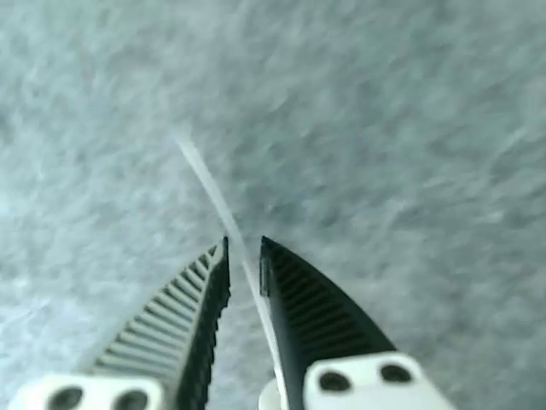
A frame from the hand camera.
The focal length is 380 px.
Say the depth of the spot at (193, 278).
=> 107mm.
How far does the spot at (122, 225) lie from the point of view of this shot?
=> 129mm.
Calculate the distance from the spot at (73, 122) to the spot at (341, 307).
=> 94mm.
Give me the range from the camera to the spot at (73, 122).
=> 116mm.
